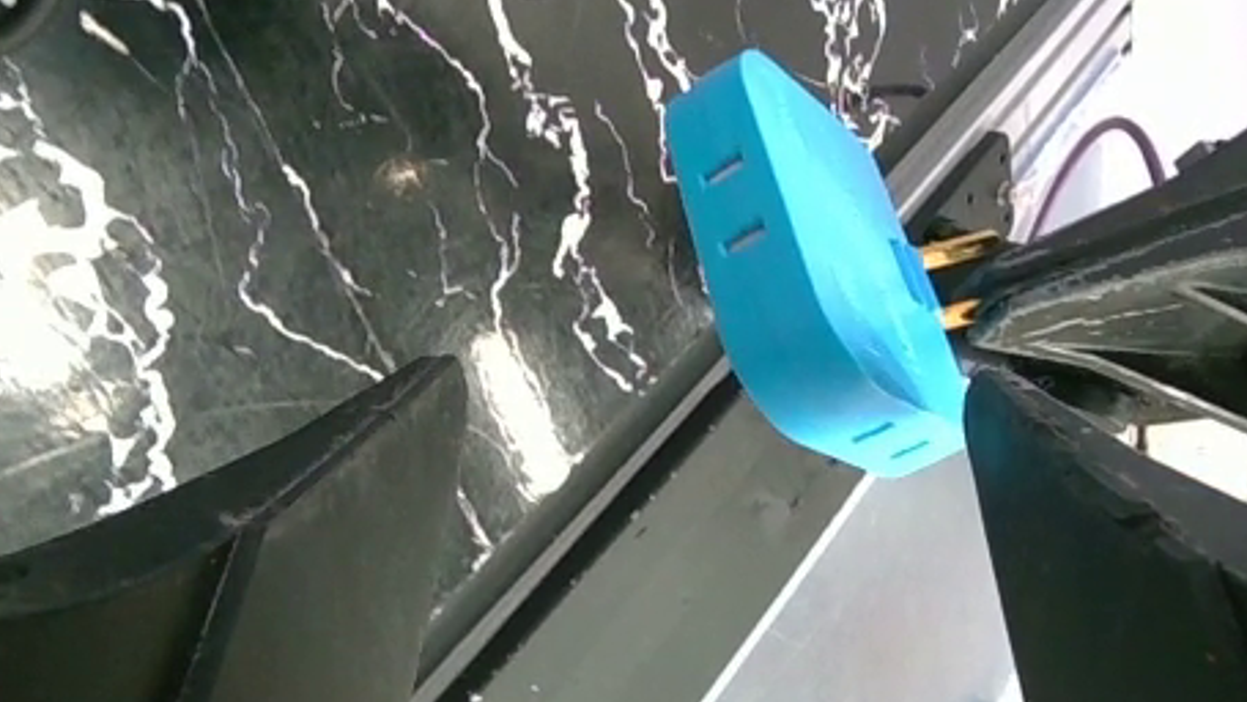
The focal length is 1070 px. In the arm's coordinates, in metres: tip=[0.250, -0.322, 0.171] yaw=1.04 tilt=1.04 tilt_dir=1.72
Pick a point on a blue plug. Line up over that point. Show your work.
Blue plug: at (809, 267)
Spot straight below the gripper: (159, 200)
Gap right in the picture ≈ 0.008 m
Gap up in the picture ≈ 0.018 m (measured in the arm's xy plane; from this camera angle, the point appears below the landing spot)
Picture right, in the arm's axes = (cos(yaw), sin(yaw)) = (cos(1.04), sin(1.04)) = (0.506, 0.862)
Picture up, in the arm's axes = (-sin(yaw), cos(yaw)) = (-0.862, 0.506)
Move = gap right × picture right + gap up × picture up = 0.008 × (0.506, 0.862) + 0.018 × (-0.862, 0.506) = (-0.011, 0.016) m
Goal = tip + move = (0.250, -0.322) + (-0.011, 0.016) = (0.239, -0.306) m
Length of the move = √((-0.011)² + 0.016²) = 0.019 m
Lined up before the move (within 0.02 m)? 0.019 < 0.02, so yes
